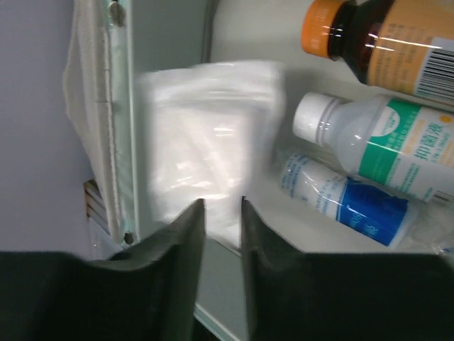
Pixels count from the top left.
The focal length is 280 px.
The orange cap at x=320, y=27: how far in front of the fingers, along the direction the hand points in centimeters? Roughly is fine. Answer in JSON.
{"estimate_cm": 6}
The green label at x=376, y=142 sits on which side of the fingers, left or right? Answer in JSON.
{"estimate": "right"}
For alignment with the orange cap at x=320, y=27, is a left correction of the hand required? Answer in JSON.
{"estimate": false}
